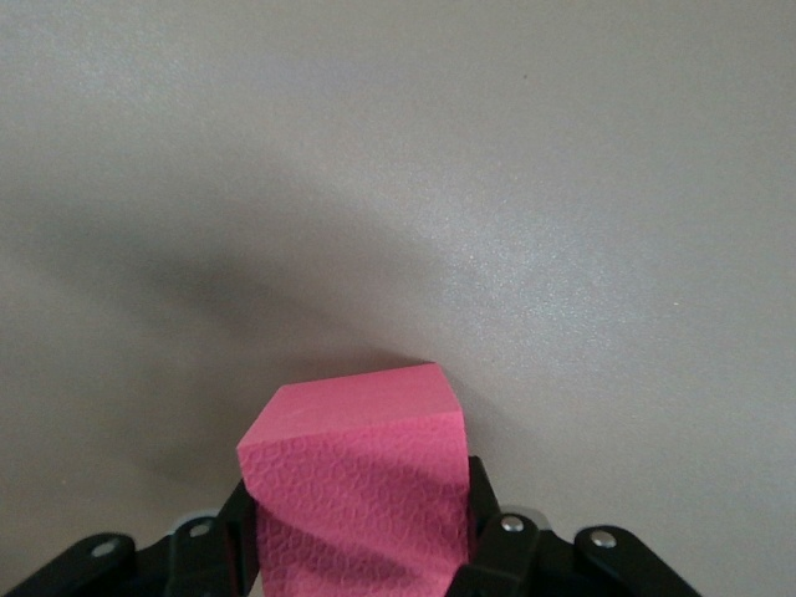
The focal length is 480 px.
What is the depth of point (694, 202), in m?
0.174
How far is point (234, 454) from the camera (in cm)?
18.1
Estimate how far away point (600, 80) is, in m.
0.170
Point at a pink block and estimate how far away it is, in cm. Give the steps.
Pixel: (355, 460)
Edge pixels: (259, 506), (467, 475)
Apparent size = sqrt((467 - 259)^2 + (506 - 475)^2) = 210 px
Real size: about 5.7 cm
Distance from the camera = focal length * real size / apparent size = 480 * 5.7 / 210 = 13.0 cm
